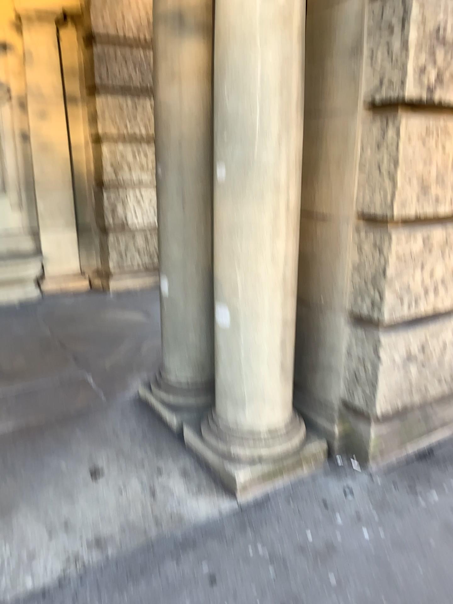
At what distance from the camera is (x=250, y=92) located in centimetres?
211

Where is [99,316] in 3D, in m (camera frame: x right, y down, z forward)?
(-1.25, 0.20, 4.93)

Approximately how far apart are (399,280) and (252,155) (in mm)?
971

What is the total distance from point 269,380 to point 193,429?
57 centimetres

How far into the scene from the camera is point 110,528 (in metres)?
2.17

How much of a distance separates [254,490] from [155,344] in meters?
1.97

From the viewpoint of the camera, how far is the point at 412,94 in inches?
88.6

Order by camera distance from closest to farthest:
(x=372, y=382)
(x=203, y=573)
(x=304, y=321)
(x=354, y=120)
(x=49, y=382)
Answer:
(x=203, y=573), (x=354, y=120), (x=372, y=382), (x=304, y=321), (x=49, y=382)

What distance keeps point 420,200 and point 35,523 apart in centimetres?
229

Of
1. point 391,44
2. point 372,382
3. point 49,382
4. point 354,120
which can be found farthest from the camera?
point 49,382

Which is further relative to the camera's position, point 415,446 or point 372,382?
point 415,446

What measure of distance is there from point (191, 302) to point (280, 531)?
135 cm

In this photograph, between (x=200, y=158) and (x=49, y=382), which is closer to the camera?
(x=200, y=158)

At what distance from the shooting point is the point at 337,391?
9.11ft

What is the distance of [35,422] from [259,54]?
2339mm

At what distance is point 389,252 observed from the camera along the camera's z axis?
2439mm

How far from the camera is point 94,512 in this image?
7.43ft

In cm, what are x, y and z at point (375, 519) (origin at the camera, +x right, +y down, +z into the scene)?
(67, 100, 224)

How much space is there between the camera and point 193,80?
265 cm

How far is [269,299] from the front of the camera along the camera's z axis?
237 cm

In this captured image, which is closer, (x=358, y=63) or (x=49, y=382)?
(x=358, y=63)

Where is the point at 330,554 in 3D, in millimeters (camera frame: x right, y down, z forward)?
(427, 1056, 2043)

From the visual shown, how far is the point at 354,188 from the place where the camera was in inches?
95.8
